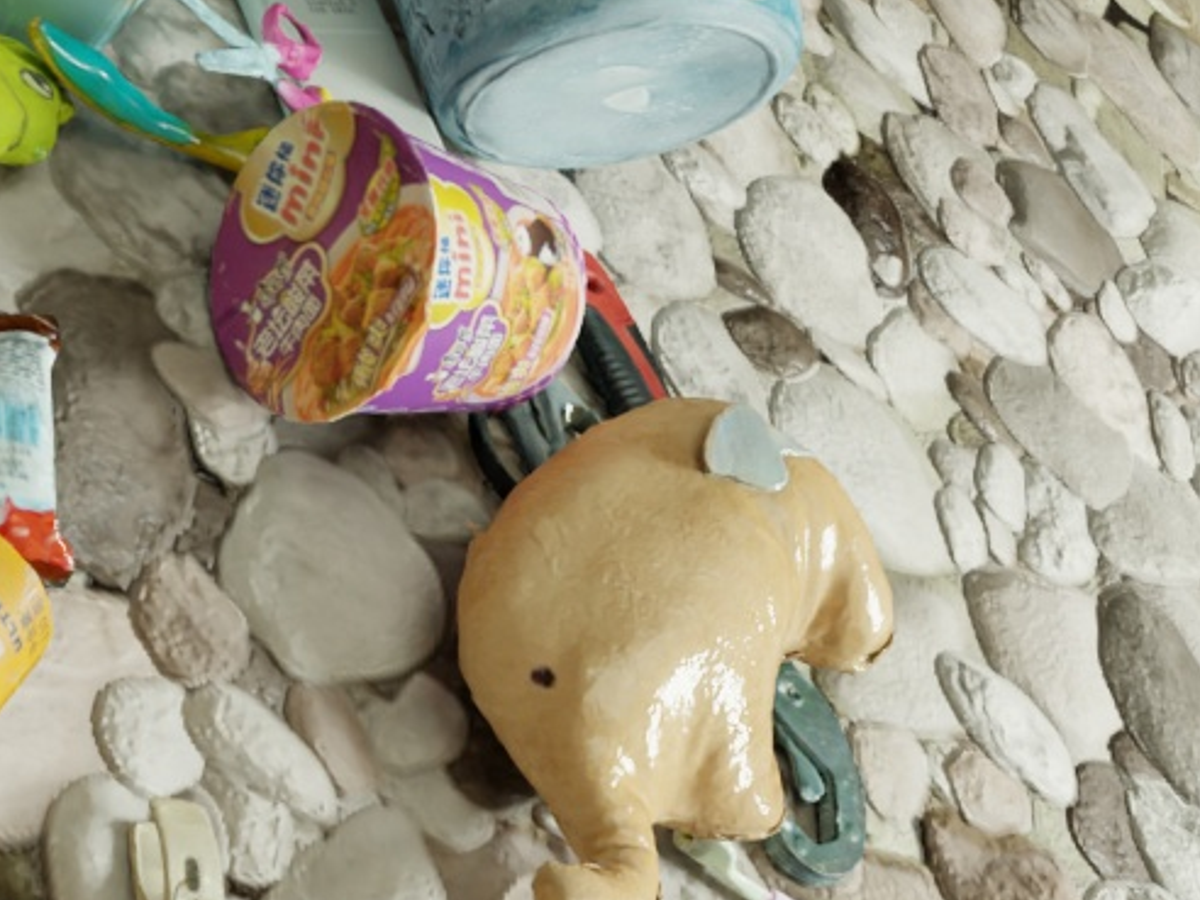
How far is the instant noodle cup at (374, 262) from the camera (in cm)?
79.0
